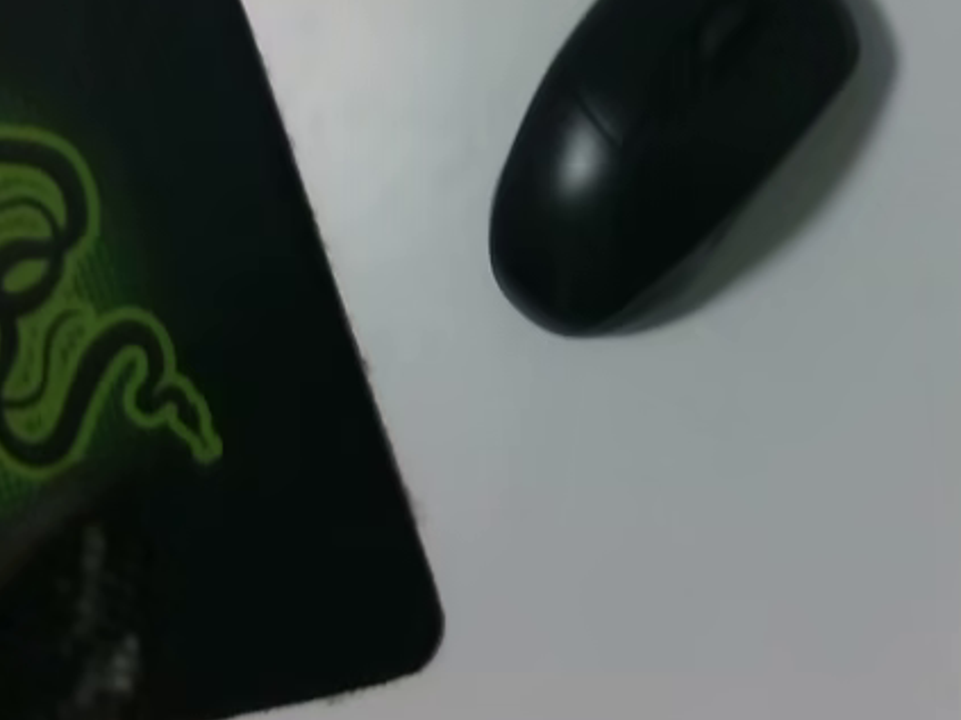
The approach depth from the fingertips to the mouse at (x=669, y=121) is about 196 millimetres.
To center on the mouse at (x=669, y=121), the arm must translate right.
